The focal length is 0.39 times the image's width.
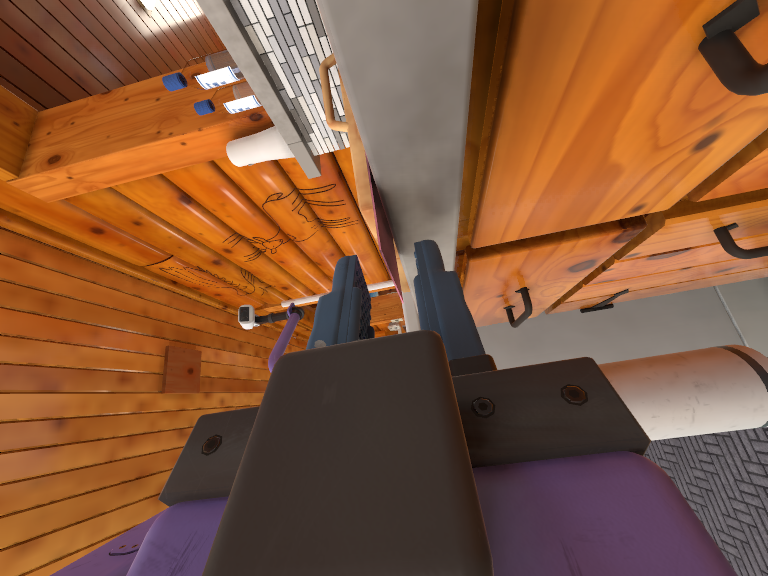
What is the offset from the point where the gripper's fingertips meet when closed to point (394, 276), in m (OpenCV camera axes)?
(0.002, 0.002, 0.012)

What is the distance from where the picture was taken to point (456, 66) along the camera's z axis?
9.5 centimetres

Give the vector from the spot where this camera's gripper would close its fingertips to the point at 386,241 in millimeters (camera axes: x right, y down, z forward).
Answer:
(-2, -16, 4)

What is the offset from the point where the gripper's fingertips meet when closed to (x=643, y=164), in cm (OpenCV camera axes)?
(15.1, -6.6, 3.1)

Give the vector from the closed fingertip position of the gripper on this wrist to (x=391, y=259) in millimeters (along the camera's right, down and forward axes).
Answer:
(1, -7, 13)

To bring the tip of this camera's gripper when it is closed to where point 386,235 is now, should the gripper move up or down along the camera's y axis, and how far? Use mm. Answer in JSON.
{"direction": "up", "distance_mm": 20}

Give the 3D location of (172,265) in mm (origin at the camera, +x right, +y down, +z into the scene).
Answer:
(-1057, -112, 1588)

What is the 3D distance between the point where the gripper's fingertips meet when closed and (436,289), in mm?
47

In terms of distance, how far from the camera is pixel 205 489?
6.4 cm

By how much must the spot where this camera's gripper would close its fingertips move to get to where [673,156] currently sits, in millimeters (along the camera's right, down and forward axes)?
(166, -69, 28)

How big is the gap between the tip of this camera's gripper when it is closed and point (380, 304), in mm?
3100

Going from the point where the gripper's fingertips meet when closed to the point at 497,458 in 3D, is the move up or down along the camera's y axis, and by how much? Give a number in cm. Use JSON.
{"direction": "down", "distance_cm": 3.8}

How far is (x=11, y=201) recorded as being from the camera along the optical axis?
3.389ft

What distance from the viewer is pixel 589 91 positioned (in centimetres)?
13.4

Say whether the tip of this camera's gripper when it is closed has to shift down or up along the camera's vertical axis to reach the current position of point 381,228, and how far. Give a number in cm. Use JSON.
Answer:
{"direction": "up", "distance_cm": 2.0}

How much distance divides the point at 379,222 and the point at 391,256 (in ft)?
0.110

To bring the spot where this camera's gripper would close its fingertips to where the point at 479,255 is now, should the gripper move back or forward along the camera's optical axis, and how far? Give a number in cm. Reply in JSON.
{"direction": "forward", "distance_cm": 13.7}

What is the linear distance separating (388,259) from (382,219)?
2.4 centimetres

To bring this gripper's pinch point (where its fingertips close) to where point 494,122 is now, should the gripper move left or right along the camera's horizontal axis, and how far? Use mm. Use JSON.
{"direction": "right", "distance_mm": 47}

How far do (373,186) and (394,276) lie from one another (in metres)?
0.047
